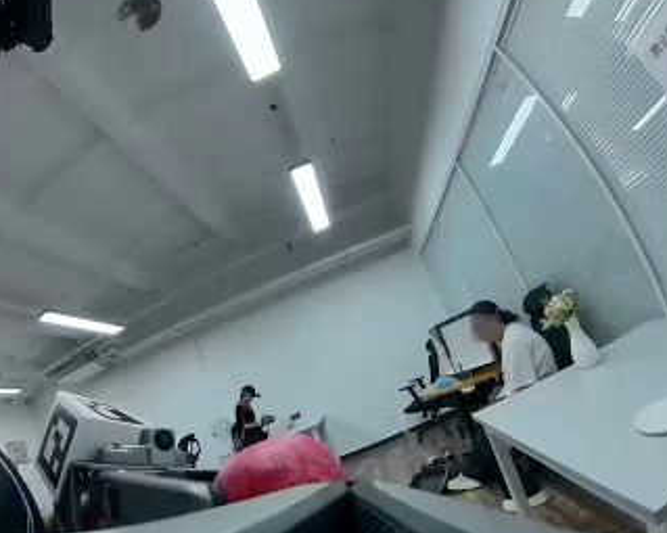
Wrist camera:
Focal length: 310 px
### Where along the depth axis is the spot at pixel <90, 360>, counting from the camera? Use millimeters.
That's 5119 mm.

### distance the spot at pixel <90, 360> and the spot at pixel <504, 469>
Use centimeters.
About 682.2 cm apart.

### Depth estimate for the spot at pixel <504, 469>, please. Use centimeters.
It's 106.0 cm away.

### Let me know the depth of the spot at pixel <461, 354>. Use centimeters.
Looks like 237.2 cm.

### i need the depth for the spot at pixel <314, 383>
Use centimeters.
Its depth is about 482.9 cm.

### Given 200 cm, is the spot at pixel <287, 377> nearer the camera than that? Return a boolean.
false

